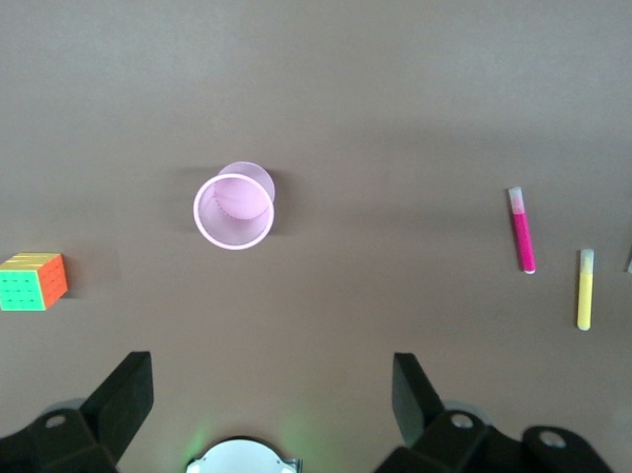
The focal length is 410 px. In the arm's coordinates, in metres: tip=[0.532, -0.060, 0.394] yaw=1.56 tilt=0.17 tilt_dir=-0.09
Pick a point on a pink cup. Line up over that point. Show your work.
Pink cup: pixel (235, 211)
Going straight down, the gripper lands at: (294, 193)
Gap right in the picture ~ -0.080 m
Gap up in the picture ~ -0.022 m
Picture right, in the arm's axes = (cos(yaw), sin(yaw)) = (cos(1.56), sin(1.56)) = (0.011, 1.000)
Picture up, in the arm's axes = (-sin(yaw), cos(yaw)) = (-1.000, 0.011)
Move = gap right * picture right + gap up * picture up = -0.080 * (0.011, 1.000) + (-0.022) * (-1.000, 0.011) = (0.021, -0.080) m
Target = tip + move = (0.532, -0.060) + (0.021, -0.080) = (0.553, -0.140) m
Distance to move = sqrt(0.021**2 + (-0.080)**2) = 0.083 m
Lined up before moving (within 0.02 m)? 0.083 >= 0.02, so no
